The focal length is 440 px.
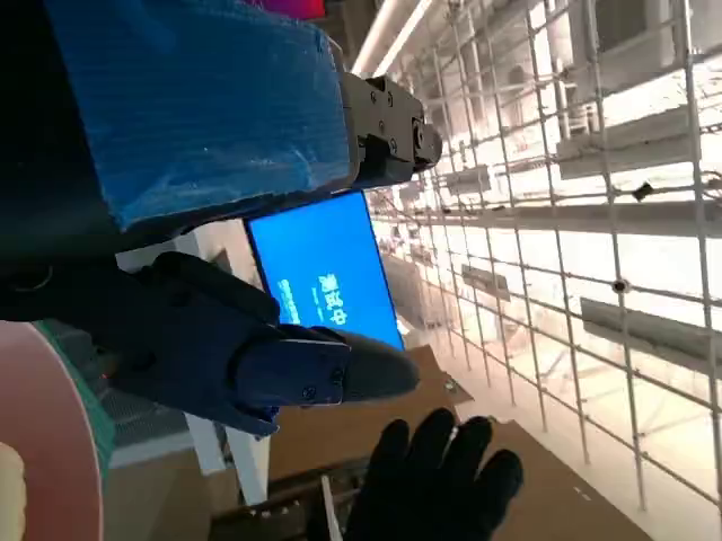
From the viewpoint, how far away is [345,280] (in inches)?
53.25

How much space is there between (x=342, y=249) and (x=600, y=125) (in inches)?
93.57

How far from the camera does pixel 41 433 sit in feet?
0.862

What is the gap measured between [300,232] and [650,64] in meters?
2.380

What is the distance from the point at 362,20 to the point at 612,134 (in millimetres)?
3587

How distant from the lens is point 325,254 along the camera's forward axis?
53.09 inches

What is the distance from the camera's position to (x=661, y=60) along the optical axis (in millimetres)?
2401

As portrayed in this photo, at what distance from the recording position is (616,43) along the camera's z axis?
8.715 feet

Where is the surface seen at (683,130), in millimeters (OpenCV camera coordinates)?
(1727, -765, 2336)

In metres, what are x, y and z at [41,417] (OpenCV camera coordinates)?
(-0.190, 0.086, 0.262)

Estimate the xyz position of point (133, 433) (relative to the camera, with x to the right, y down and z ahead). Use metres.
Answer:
(-0.769, 0.546, 1.495)

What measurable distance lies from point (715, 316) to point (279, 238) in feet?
8.117

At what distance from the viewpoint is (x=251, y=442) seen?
1.158 metres

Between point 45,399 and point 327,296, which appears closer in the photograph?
point 45,399

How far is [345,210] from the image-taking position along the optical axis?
4.454ft

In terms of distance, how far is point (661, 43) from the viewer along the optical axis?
238.4 cm

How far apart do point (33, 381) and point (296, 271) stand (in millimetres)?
1087

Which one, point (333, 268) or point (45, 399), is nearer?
point (45, 399)

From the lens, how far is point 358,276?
4.453 feet

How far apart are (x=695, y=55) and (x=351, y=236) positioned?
2.167 m
